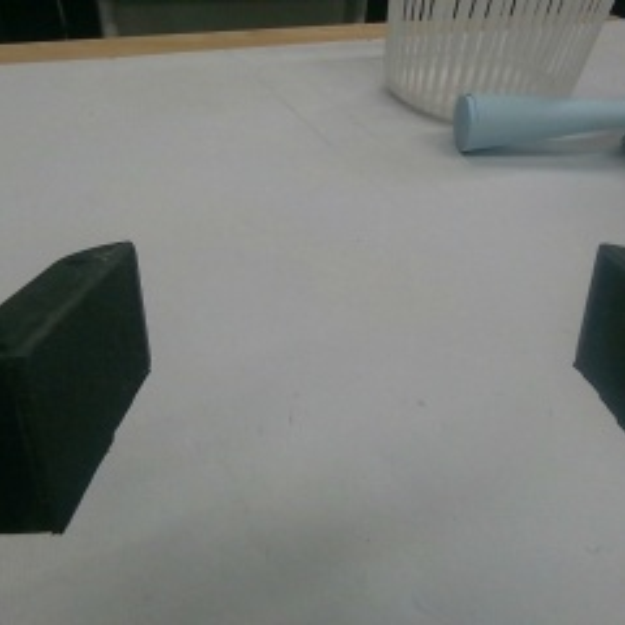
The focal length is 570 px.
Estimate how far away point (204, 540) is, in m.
0.140
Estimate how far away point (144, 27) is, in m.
1.489
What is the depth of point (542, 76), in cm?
33.0
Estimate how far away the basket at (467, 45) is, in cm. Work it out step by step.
Physical size ~ 11.9 cm
Opposite edges: (386, 59), (587, 59)
Size in pixels = 587 - 386 = 201 px
Depth = focal length * physical size / size in pixels = 570 * 11.9 / 201 = 33.7 cm
